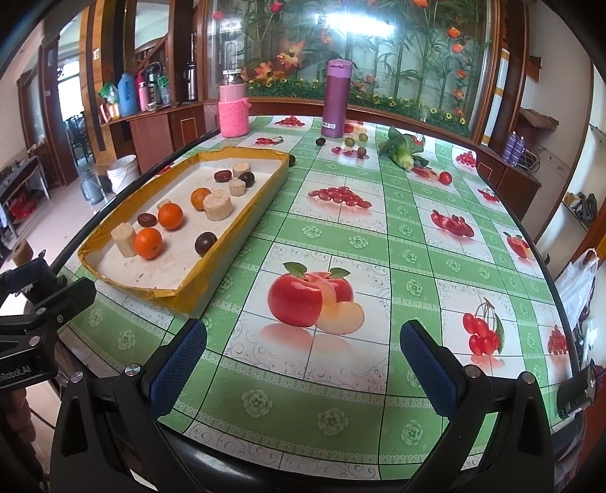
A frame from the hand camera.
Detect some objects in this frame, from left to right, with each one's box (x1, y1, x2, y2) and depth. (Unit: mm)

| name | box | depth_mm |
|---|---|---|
| yellow shallow box | [78, 147, 289, 317] | 210 |
| white bucket | [107, 155, 141, 194] | 1370 |
| orange fruit | [133, 227, 163, 260] | 214 |
| dark round fruit | [137, 213, 158, 227] | 260 |
| orange fruit | [158, 203, 184, 230] | 253 |
| orange fruit | [191, 188, 211, 211] | 282 |
| dark round fruit | [195, 232, 217, 256] | 227 |
| dark round fruit | [214, 170, 232, 183] | 348 |
| pink bottle | [218, 69, 251, 138] | 470 |
| dark round fruit | [239, 171, 255, 188] | 338 |
| purple bottle | [321, 59, 352, 138] | 437 |
| red cherry tomato | [462, 313, 475, 334] | 200 |

